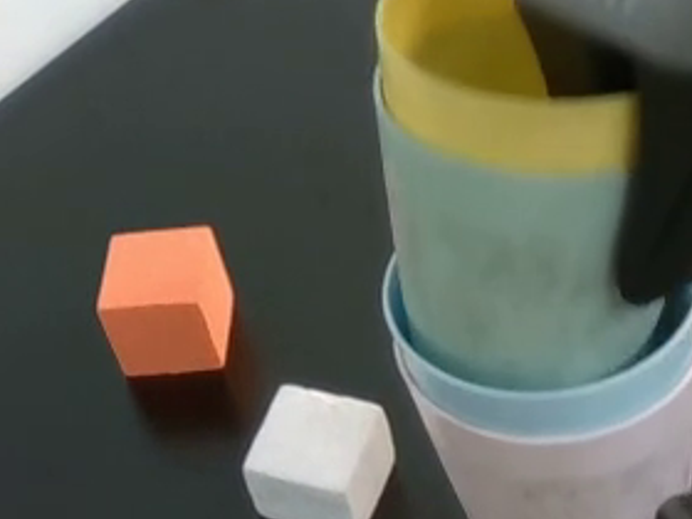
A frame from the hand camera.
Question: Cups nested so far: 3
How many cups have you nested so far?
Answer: 3 cups

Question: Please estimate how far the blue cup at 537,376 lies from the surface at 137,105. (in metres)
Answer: 0.346 m

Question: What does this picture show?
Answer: A gripper is at a stack of nested coloured cups on a dark surface, with an orange block and a white block beside it.

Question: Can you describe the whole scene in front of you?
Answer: Several cups in yellow, green, blue and a pale pinkish white are nested in a stack on the right, with dark gripper parts at the top one. An orange block and a white block sit to the left of the stack. They all rest on a dark surface, and a pale area shows in the top left corner.

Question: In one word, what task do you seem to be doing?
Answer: Stacking

